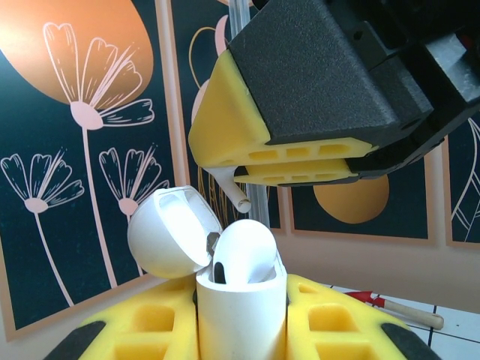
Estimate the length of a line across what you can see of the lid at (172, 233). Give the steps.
Actual span ≈ 2.2 cm
Opposite edges: (148, 197), (197, 271)
Apparent span = √((197 − 148)² + (271 − 197)²) = 89 px
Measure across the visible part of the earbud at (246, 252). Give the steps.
Actual span ≈ 1.6 cm
Opposite edges: (214, 252), (276, 252)
Apparent span = 276 − 214 = 62 px
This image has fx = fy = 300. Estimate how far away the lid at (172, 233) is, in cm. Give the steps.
Distance = focal length × actual span / apparent span = 300 × 2.2 / 89 = 7.4 cm
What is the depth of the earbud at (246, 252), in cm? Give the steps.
Distance = focal length × actual span / apparent span = 300 × 1.6 / 62 = 7.7 cm
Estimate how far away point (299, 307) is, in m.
0.07
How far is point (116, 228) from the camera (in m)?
0.52
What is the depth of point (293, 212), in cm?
79.8
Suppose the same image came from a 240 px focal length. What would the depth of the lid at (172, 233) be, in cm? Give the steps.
Distance = focal length × actual span / apparent span = 240 × 2.2 / 89 = 5.9 cm
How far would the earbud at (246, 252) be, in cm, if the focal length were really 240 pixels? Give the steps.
Distance = focal length × actual span / apparent span = 240 × 1.6 / 62 = 6.2 cm
